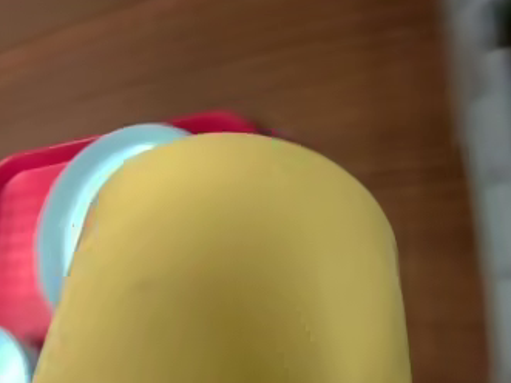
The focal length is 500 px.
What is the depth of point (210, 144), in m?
0.09
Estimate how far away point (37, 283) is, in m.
0.46
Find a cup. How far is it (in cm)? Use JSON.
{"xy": [223, 320], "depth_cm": 6.9}
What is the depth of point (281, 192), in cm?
8.3
